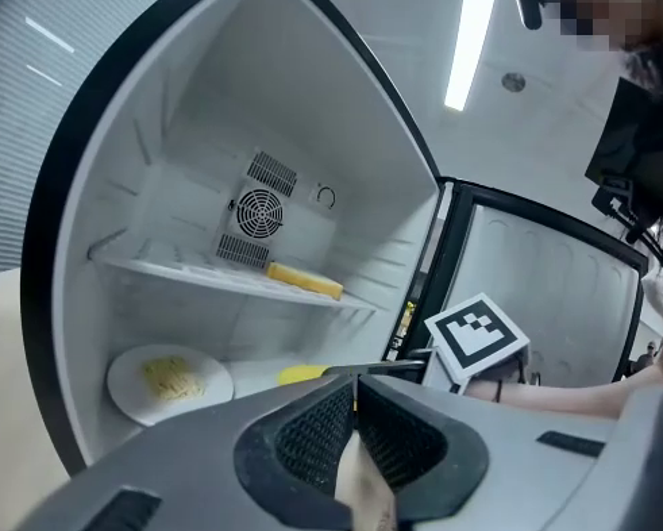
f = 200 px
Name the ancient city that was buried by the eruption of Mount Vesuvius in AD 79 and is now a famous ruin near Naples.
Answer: The city was Pompeii.
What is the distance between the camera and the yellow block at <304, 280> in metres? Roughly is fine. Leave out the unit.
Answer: 0.27
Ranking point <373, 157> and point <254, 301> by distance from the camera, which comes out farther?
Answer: point <254, 301>
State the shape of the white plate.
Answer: Round
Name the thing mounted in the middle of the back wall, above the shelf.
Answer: A fan behind a vent grille
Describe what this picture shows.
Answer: A gripper is in front of an open, fridge-like white cabinet with a shelf, a plate and some yellow items inside, while a person's arm reaches in from the right.
